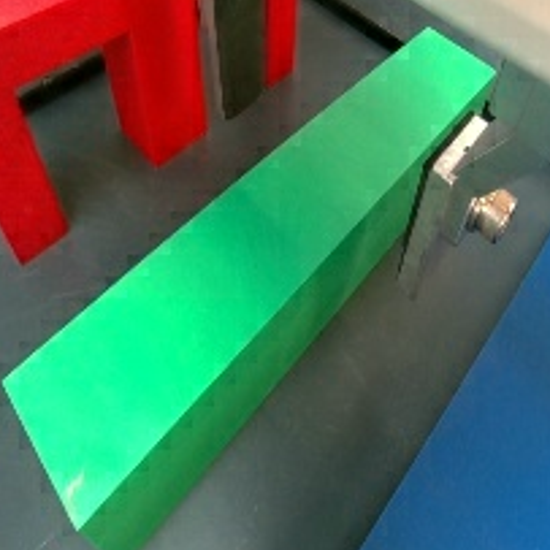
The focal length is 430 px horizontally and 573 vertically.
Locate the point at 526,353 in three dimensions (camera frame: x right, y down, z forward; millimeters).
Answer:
(70, 16, 115)

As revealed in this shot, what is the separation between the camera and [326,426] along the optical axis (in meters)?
0.14

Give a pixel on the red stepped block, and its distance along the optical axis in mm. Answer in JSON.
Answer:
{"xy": [74, 44], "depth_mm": 145}

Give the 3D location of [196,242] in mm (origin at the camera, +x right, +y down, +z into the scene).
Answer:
(-24, -7, 130)

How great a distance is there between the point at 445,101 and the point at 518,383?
0.312 feet

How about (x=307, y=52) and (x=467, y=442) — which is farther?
(x=307, y=52)

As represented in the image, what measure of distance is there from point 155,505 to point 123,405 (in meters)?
0.03

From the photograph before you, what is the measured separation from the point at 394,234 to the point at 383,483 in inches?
2.96

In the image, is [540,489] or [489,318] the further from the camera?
[489,318]

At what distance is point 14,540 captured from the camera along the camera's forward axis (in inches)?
4.92

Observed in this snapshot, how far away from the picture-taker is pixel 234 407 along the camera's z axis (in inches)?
5.09

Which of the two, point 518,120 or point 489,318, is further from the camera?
point 489,318

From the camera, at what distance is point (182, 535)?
127 mm

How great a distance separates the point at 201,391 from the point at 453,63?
153 mm

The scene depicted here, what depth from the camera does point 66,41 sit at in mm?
142

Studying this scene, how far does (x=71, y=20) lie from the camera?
14.0cm

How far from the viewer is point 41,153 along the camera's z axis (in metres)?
0.20

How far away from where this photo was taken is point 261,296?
122 millimetres
